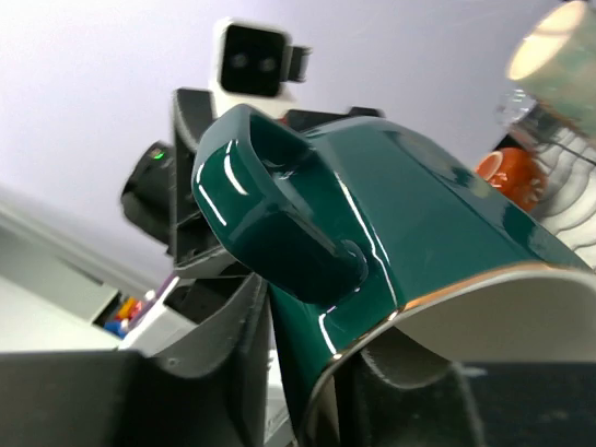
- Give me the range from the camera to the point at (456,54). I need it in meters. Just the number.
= 0.573
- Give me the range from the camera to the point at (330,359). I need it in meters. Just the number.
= 0.090
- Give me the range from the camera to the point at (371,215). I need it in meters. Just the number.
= 0.108
